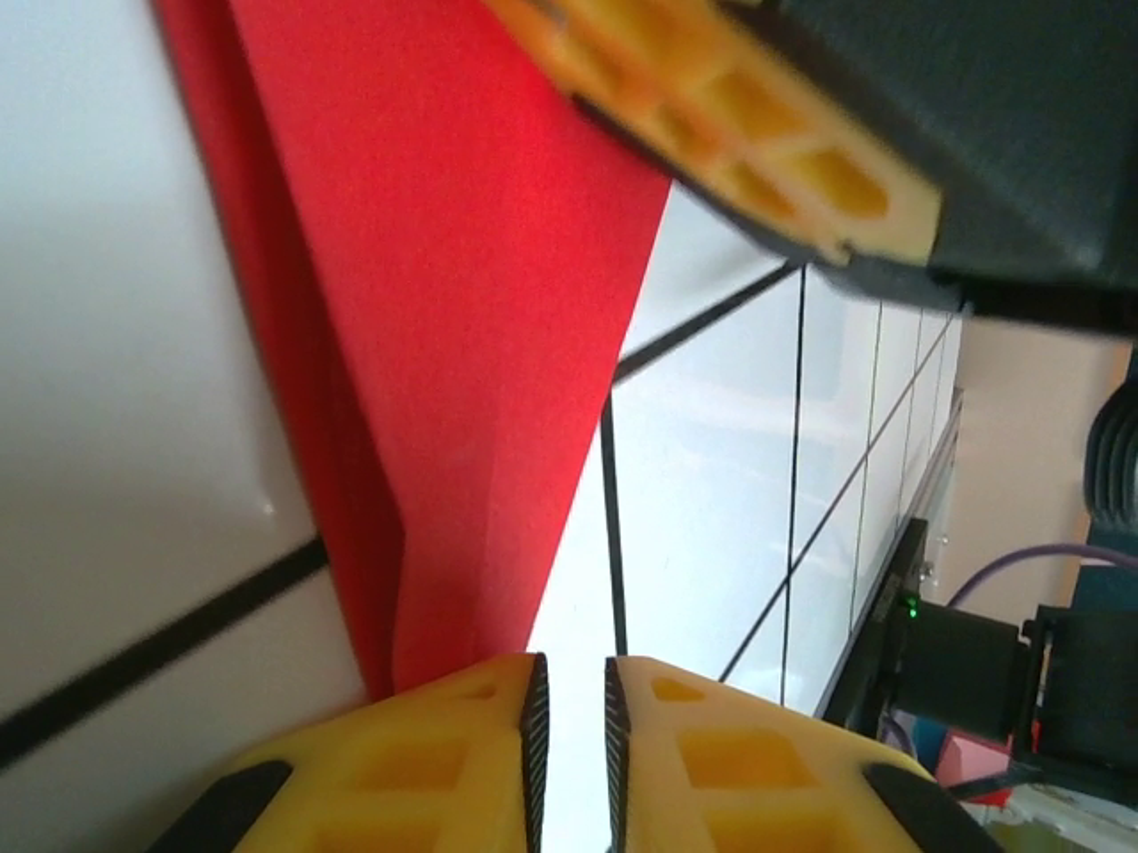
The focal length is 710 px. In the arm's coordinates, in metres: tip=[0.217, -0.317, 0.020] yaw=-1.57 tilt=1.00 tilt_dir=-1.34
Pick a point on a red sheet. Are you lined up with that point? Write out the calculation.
Red sheet: pixel (440, 235)
Where the gripper would land, going straight down: (509, 659)
Error right in the picture: about -0.010 m
Error up in the picture: about 0.058 m
Picture right, in the arm's axes = (cos(yaw), sin(yaw)) = (cos(-1.57), sin(-1.57)) = (0.001, -1.000)
Picture up, in the arm's axes = (-sin(yaw), cos(yaw)) = (1.000, 0.001)
Move = error right * picture right + error up * picture up = -0.010 * (0.001, -1.000) + 0.058 * (1.000, 0.001) = (0.058, 0.010) m
New position = tip + move = (0.217, -0.317) + (0.058, 0.010) = (0.275, -0.307) m
Distance to move = sqrt(0.058^2 + 0.010^2) = 0.059 m
Lined up (within 0.02 m)? 0.059 >= 0.02, so no
